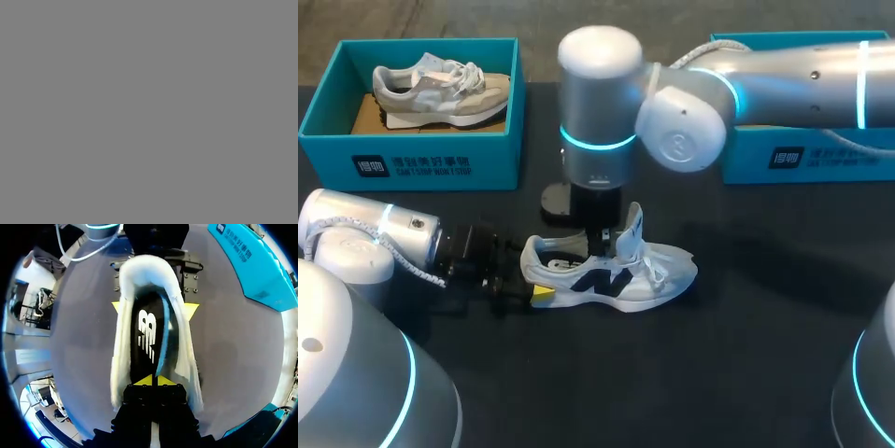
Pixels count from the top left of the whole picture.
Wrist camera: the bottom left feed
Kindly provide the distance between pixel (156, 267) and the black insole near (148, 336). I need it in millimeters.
~72 millimeters
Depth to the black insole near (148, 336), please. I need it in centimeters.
~10.9 centimeters
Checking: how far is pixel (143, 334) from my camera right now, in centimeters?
~10.9 centimeters
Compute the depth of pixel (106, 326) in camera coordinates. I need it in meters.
~0.180 meters
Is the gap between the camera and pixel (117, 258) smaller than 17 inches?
Yes
